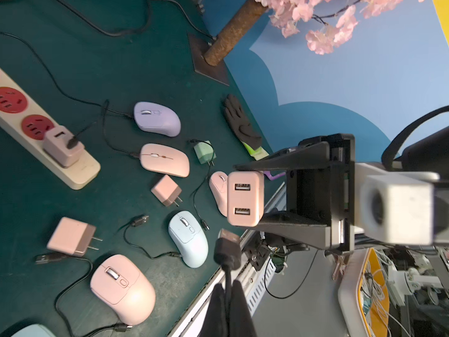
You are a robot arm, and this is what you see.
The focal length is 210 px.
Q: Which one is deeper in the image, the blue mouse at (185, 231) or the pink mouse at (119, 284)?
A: blue mouse
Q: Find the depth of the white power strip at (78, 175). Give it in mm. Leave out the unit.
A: 311
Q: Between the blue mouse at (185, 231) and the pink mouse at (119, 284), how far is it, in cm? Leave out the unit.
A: 13.1
